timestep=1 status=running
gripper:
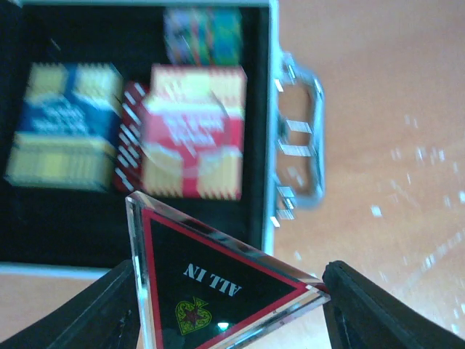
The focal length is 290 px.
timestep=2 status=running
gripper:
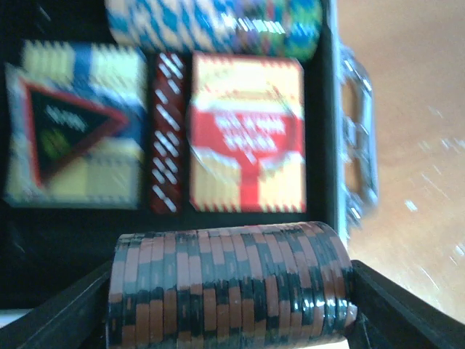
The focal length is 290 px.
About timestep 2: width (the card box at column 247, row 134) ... 6.7cm
